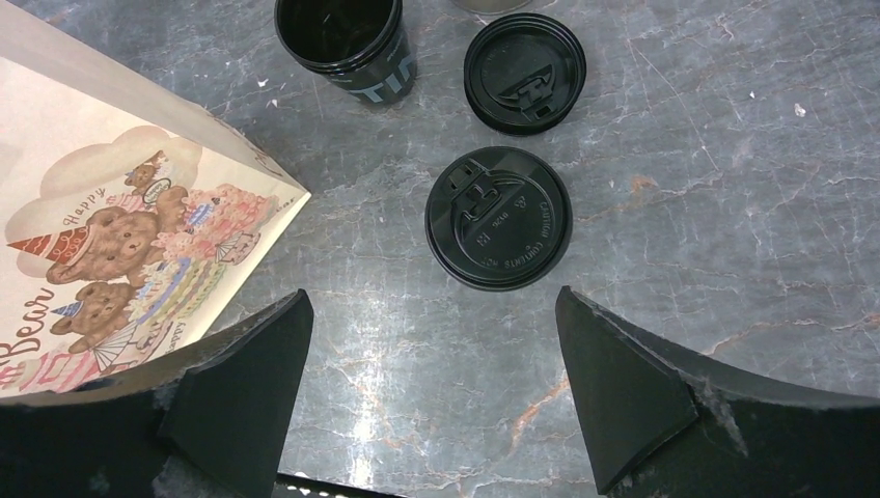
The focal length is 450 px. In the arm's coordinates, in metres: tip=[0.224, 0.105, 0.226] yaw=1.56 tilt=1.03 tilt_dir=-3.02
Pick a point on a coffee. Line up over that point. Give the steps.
Coffee: at (498, 218)
Spot straight below the gripper: (493, 306)
Error right in the picture ≈ 0.013 m
Error up in the picture ≈ 0.051 m
Picture right, in the arm's axes = (cos(yaw), sin(yaw)) = (cos(1.56), sin(1.56)) = (0.011, 1.000)
Picture up, in the arm's axes = (-sin(yaw), cos(yaw)) = (-1.000, 0.011)
Move = error right × picture right + error up × picture up = 0.013 × (0.011, 1.000) + 0.051 × (-1.000, 0.011) = (-0.051, 0.014) m
New position = tip + move = (0.224, 0.105) + (-0.051, 0.014) = (0.173, 0.119) m
Length of the move = √((-0.051)² + 0.014²) = 0.053 m
Lined up before the move (within 0.02 m)? 0.053 ≥ 0.02, so no
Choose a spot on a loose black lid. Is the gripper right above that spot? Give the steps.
Loose black lid: at (524, 73)
Spot straight below the gripper: (493, 306)
Error right in the picture ≈ 0.030 m
Error up in the picture ≈ 0.182 m
Picture right, in the arm's axes = (cos(yaw), sin(yaw)) = (cos(1.56), sin(1.56)) = (0.011, 1.000)
Picture up, in the arm's axes = (-sin(yaw), cos(yaw)) = (-1.000, 0.011)
Move = error right × picture right + error up × picture up = 0.030 × (0.011, 1.000) + 0.182 × (-1.000, 0.011) = (-0.182, 0.032) m
New position = tip + move = (0.224, 0.105) + (-0.182, 0.032) = (0.042, 0.137) m
Length of the move = √((-0.182)² + 0.032²) = 0.185 m
Lined up (within 0.02 m)? 0.185 ≥ 0.02, so no
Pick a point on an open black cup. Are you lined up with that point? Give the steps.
Open black cup: at (348, 42)
Spot straight below the gripper: (493, 306)
Error right in the picture ≈ -0.107 m
Error up in the picture ≈ 0.210 m
Picture right, in the arm's axes = (cos(yaw), sin(yaw)) = (cos(1.56), sin(1.56)) = (0.011, 1.000)
Picture up, in the arm's axes = (-sin(yaw), cos(yaw)) = (-1.000, 0.011)
Move = error right × picture right + error up × picture up = -0.107 × (0.011, 1.000) + 0.210 × (-1.000, 0.011) = (-0.211, -0.105) m
New position = tip + move = (0.224, 0.105) + (-0.211, -0.105) = (0.013, 0.000) m
Length of the move = √((-0.211)² + (-0.105)²) = 0.236 m
Lined up (within 0.02 m)? 0.236 ≥ 0.02, so no
